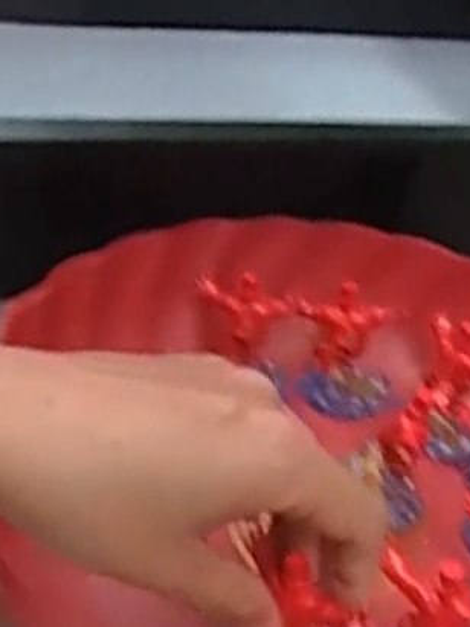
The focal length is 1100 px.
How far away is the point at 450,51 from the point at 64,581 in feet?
1.681

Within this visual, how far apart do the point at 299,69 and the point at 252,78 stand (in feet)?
0.110

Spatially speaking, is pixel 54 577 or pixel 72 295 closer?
pixel 54 577

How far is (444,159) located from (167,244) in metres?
0.122

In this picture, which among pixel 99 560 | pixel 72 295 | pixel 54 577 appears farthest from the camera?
pixel 72 295

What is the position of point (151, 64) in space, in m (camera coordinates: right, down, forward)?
(-0.055, -0.163, 0.711)

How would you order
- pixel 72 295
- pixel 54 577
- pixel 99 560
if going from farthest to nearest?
pixel 72 295 > pixel 54 577 > pixel 99 560

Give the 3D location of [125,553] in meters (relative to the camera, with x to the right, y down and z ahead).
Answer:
(-0.027, 0.059, 0.286)

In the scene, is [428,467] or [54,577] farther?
[428,467]

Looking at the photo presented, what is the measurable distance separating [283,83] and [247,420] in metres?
0.484

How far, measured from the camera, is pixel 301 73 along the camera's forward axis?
73.5 centimetres

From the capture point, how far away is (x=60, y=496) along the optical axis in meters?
0.280

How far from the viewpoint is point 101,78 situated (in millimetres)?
705

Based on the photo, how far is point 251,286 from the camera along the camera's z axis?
1.394 ft

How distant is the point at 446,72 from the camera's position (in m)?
0.742

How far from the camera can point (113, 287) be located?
434mm

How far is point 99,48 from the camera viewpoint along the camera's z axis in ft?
2.287

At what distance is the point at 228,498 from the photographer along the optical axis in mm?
283

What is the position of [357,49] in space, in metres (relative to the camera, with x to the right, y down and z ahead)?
(0.084, -0.180, 0.733)

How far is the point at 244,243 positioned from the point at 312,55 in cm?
31.2

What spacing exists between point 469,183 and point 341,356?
0.311ft

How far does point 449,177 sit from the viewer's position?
0.460 m
